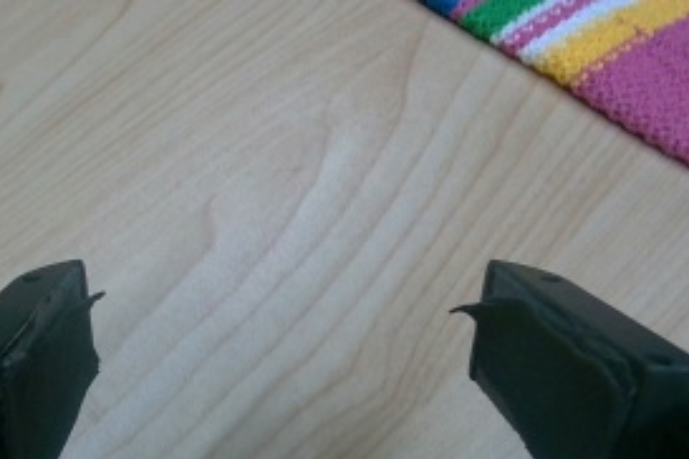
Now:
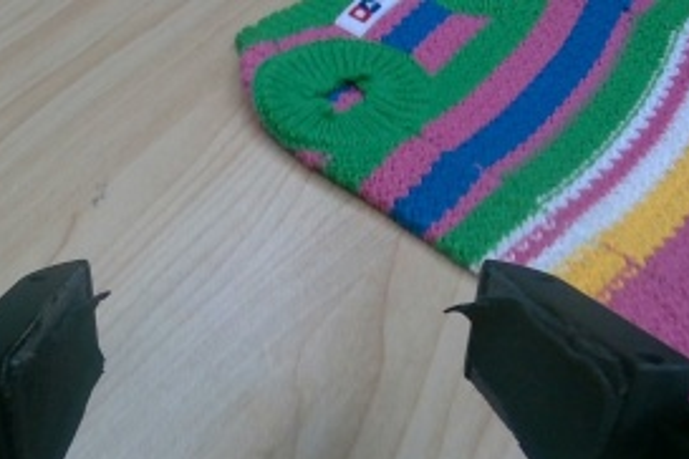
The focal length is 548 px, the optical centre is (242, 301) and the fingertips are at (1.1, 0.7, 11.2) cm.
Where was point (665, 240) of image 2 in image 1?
[674, 20]
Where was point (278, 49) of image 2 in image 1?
out of view
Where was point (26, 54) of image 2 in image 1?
out of view
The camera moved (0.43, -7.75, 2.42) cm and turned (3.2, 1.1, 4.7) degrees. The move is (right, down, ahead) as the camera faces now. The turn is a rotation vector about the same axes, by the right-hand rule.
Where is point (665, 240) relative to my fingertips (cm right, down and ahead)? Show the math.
Same point in image 1: (674, 20)
Lens distortion: small
Corrected for the turn = (674, 20) rotated by (-3.2, -1.1, -4.7) degrees = (624, 29)
Parallax in y = 29 - 240 = -211 px
Pixels from centre = 29 - 301 = -272 px
Depth = (focal length × move down - pixels from centre × move ahead) / parallax = (548 × (-7.75) - (-272) × 2.42) / (-211) = (-4247 - (-658.24)) / (-211) = -3588.76 / (-211) = 17.0 cm
Right of the camera ≈ 13.3 cm
Down from the camera ≈ -1.9 cm
Offset = (right, down, depth) - fingertips = (13.3, -1.9, 17.0) - (1.1, 0.7, 11.2) = (12.2, -2.6, 5.8) cm
Would the fingertips close on that exact spot? no
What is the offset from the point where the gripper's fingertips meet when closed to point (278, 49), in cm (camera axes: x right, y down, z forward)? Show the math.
Same point in image 1: out of view, so can't triangulate
Depth by eye ≈ 21.8 cm
Right of the camera = (x - centre x) × depth / focal length = (278 - 242) × 21.8 / 548 = 1.4 cm
Down from the camera = (y - centre y) × depth / focal length = (49 - 301) × 21.8 / 548 = -10.0 cm
Offset = (right, down, depth) - fingertips = (1.4, -10.0, 21.8) - (1.1, 0.7, 11.2) = (0.3, -10.7, 10.6) cm
Would the fingertips close on that exact spot? no
